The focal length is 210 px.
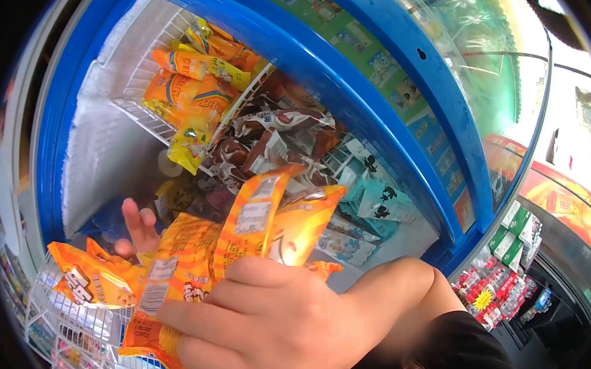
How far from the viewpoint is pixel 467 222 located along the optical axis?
26.9 cm

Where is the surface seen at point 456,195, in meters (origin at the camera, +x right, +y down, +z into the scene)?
(0.227, 0.013, 0.228)

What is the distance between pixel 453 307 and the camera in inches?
6.70

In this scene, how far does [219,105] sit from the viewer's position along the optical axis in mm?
320

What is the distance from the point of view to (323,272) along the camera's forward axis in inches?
6.22

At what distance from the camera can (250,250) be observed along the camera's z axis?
139 mm

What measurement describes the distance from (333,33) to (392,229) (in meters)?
0.41

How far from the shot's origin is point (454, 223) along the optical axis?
10.10 inches

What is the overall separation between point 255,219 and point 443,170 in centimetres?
22.3

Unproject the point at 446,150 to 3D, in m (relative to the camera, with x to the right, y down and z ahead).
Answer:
(0.180, -0.043, 0.196)

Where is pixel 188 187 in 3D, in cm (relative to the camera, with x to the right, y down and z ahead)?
(-38.3, 0.7, 67.1)

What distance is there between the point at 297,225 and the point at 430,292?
0.672 feet

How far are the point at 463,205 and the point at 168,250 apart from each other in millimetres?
393

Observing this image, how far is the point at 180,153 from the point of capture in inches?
11.73

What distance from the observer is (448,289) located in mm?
191

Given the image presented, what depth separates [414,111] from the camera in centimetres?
17.3
